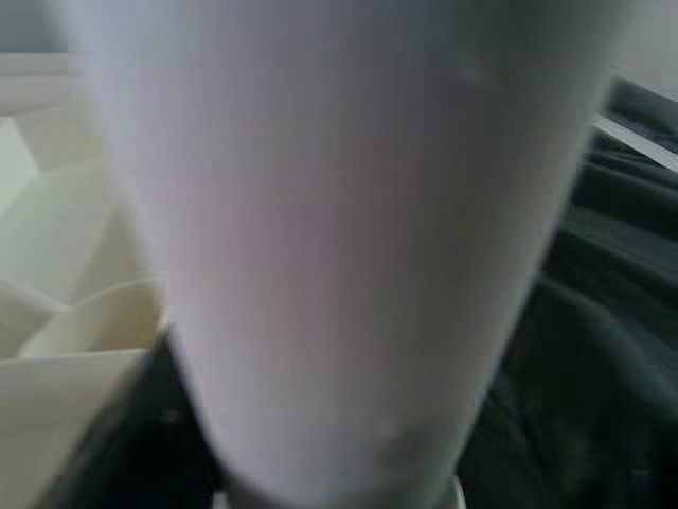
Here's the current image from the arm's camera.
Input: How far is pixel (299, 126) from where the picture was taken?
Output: About 1.5 in from the camera.
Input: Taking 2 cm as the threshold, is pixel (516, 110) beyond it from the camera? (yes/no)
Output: yes
